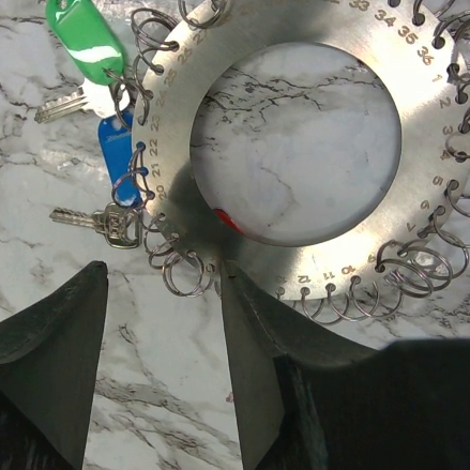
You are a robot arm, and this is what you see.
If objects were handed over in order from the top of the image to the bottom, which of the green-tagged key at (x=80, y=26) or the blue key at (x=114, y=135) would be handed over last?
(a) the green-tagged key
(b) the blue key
(b) the blue key
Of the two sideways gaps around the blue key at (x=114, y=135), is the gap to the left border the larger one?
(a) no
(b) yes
(a) no
